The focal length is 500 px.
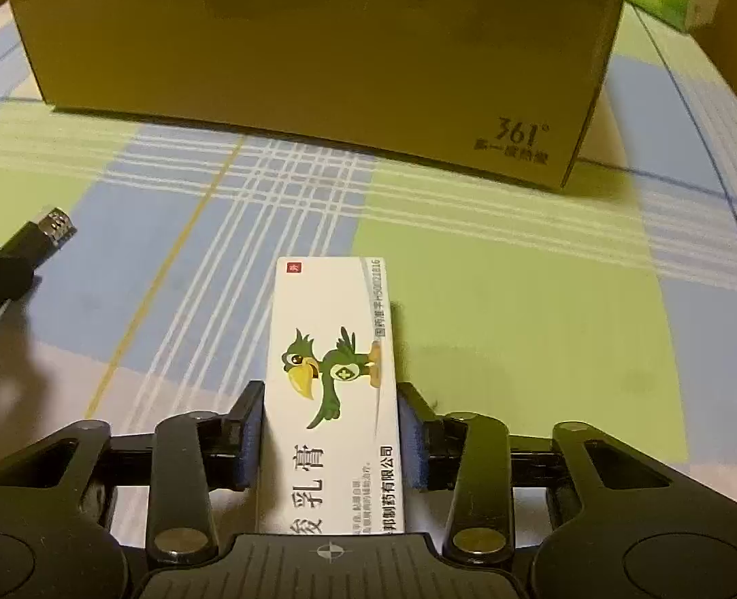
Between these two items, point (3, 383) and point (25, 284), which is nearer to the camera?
point (3, 383)

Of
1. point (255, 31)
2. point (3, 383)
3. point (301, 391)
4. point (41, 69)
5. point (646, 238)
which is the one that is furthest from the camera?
point (41, 69)

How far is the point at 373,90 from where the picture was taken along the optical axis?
0.747ft

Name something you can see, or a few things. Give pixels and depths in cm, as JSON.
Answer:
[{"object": "green bird", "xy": [328, 378], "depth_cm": 13.5}]

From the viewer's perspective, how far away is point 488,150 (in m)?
0.24

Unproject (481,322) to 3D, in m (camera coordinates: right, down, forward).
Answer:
(0.045, 0.009, 0.200)

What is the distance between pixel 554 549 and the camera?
57mm

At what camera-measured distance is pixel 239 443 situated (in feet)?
0.33

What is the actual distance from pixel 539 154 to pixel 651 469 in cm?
19.1

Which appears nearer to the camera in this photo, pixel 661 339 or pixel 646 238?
pixel 661 339

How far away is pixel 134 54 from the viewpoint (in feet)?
0.77

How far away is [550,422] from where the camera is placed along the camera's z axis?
17.4cm

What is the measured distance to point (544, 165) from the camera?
0.24 metres

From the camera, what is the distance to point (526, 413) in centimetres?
17.6

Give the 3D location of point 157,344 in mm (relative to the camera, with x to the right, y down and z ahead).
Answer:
(-81, 18, 184)

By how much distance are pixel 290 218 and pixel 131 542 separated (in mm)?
153

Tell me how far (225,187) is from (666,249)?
0.745 ft

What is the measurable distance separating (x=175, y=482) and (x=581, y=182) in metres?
0.25
